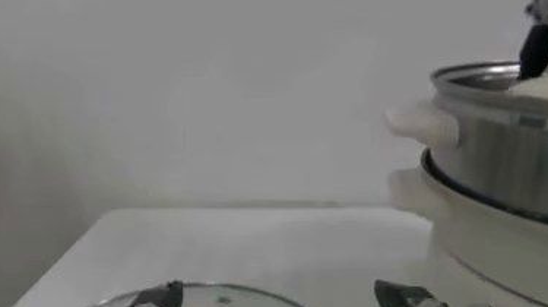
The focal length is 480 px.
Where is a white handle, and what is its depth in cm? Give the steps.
Location: (415, 198)
Edges: (400, 210), (429, 187)
Size in the image = √((429 - 400)² + (210 - 187)²) = 37 px
Physical size ≈ 2.8 cm
Depth = focal length × physical size / size in the image = 480 × 2.8 / 37 = 36.3 cm
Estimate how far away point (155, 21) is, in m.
0.656
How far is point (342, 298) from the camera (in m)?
0.482
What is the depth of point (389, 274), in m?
0.522
